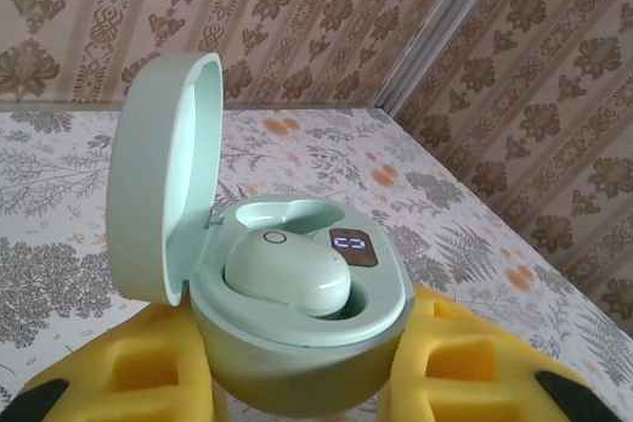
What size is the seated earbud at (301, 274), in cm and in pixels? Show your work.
Actual span ≈ 2.1 cm
Endpoints: (230, 252), (348, 289)
Apparent span = √((348 − 230)² + (289 − 252)²) = 124 px
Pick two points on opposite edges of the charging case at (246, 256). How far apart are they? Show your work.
Actual span ≈ 5.7 cm
Endpoints: (119, 122), (375, 392)
Apparent span = √((375 − 119)² + (392 − 122)²) = 372 px
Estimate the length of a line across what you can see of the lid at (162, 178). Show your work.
Actual span ≈ 4.0 cm
Endpoints: (146, 300), (179, 55)
Apparent span = √((179 − 146)² + (300 − 55)²) = 247 px
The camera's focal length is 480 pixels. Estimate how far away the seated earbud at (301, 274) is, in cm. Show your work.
Distance from the camera = focal length × actual span ÷ apparent span = 480 × 2.1 ÷ 124 = 8.1 cm
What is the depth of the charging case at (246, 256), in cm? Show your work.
Distance from the camera = focal length × actual span ÷ apparent span = 480 × 5.7 ÷ 372 = 7.4 cm
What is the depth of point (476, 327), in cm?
7.3
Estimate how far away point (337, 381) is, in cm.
7.0
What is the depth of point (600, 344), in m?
0.641
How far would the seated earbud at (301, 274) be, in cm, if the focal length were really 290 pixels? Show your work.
Distance from the camera = focal length × actual span ÷ apparent span = 290 × 2.1 ÷ 124 = 4.9 cm
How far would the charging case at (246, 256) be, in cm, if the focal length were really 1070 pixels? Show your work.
Distance from the camera = focal length × actual span ÷ apparent span = 1070 × 5.7 ÷ 372 = 16.4 cm
